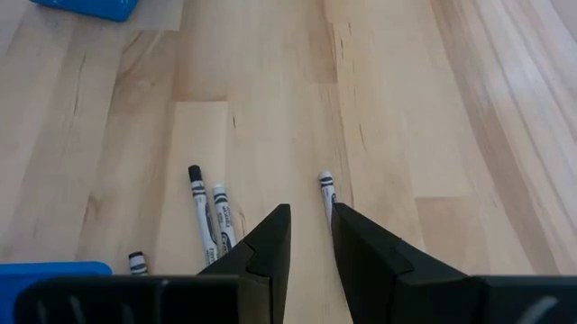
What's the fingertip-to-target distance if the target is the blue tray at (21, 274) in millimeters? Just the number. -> 134
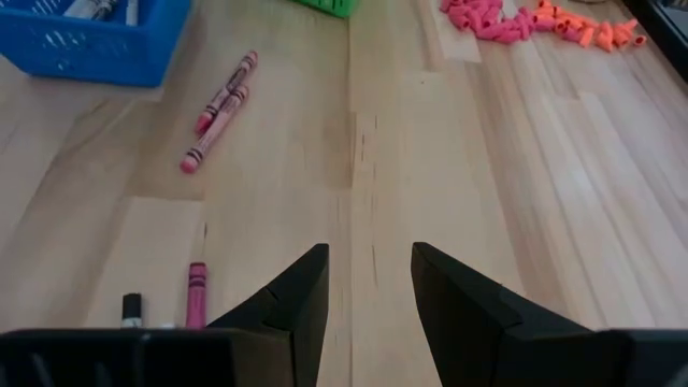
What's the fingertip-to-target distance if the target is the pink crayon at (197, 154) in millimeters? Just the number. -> 159
